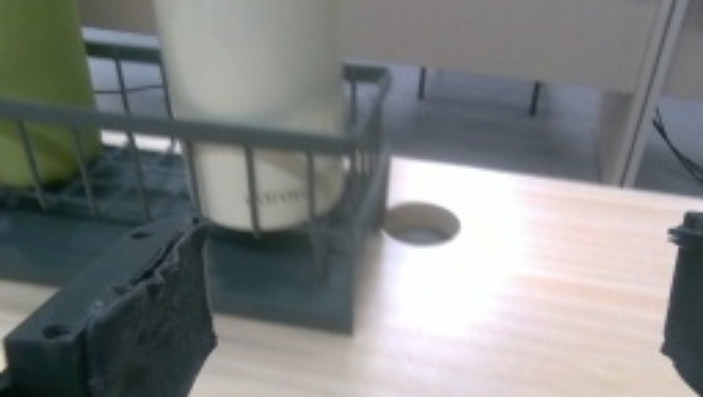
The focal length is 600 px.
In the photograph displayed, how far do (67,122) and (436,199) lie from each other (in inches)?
8.93

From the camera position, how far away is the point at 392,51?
1583 millimetres

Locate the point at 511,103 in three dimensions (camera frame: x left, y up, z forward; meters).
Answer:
(-0.614, 0.364, 2.267)

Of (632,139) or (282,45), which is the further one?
(632,139)

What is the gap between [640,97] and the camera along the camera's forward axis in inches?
58.10

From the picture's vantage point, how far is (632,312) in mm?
307

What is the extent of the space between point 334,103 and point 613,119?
1.61 metres

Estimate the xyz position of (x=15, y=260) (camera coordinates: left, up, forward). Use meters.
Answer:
(0.172, -0.032, 0.315)

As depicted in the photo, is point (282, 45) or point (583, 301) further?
point (583, 301)

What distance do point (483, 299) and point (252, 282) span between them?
121mm

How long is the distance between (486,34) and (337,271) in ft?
4.34

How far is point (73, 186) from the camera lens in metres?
0.34

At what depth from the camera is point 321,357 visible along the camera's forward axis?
0.28 m

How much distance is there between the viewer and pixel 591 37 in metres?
1.44

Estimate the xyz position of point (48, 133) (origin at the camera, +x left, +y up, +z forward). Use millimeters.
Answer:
(152, 32, 309)

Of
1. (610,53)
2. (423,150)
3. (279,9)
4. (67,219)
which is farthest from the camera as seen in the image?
(423,150)

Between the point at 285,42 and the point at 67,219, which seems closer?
the point at 285,42

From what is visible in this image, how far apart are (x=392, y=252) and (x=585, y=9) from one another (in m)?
1.28

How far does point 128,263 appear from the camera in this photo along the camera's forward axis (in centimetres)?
8.3

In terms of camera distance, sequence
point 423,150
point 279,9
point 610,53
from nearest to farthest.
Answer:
point 279,9, point 610,53, point 423,150

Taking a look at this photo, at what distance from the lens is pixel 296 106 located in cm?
25.7

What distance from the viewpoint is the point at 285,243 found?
0.31 metres

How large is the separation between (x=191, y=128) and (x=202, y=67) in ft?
0.08
